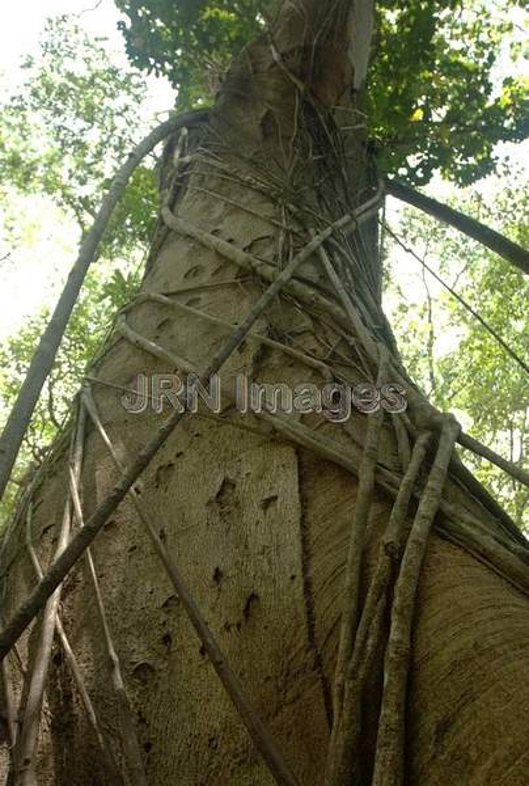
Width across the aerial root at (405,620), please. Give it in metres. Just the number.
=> 0.07
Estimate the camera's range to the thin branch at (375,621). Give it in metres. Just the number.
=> 3.71
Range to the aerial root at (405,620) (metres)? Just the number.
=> 3.65
